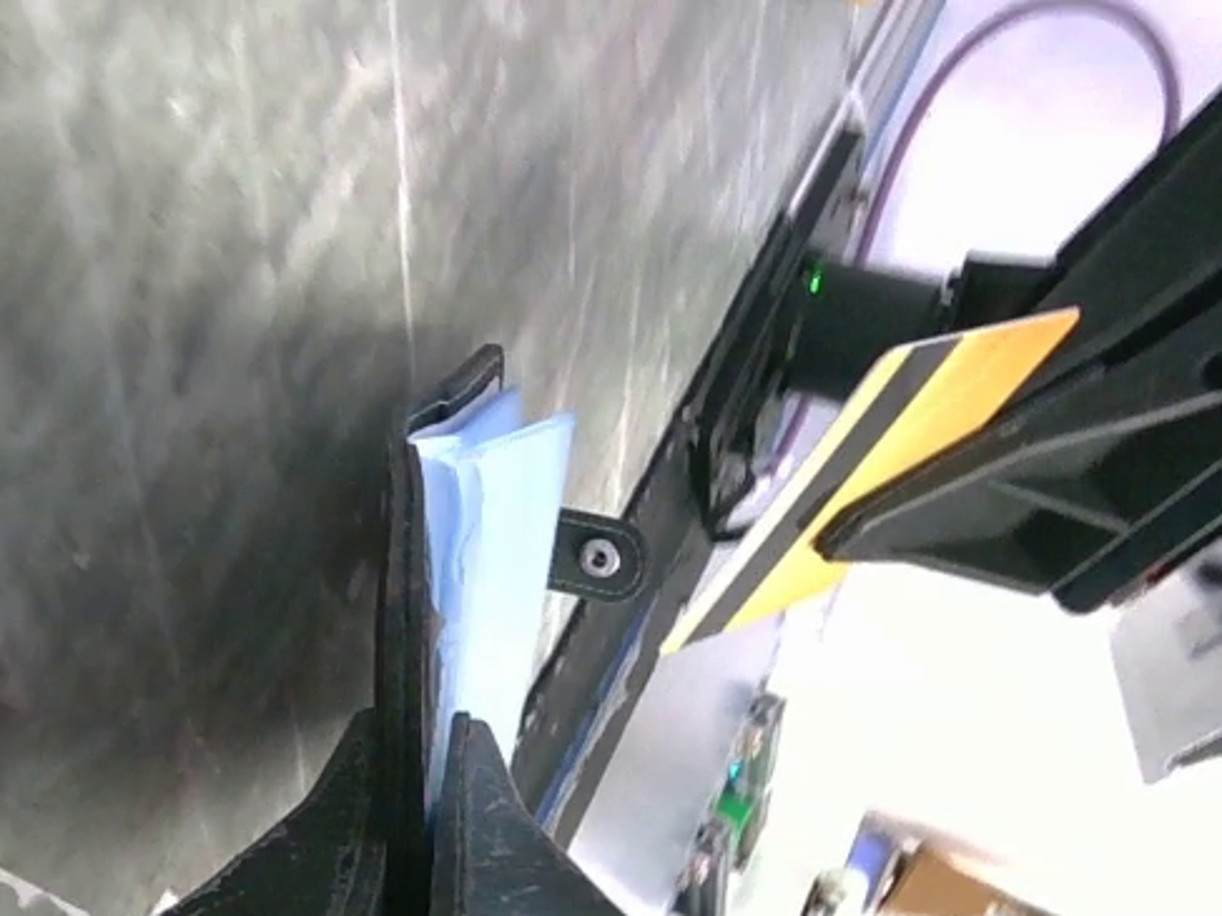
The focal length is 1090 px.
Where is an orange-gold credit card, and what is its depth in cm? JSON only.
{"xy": [944, 382], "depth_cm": 18.5}
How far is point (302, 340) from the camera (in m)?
0.188
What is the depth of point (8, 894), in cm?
16.7
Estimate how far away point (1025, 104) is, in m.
0.654
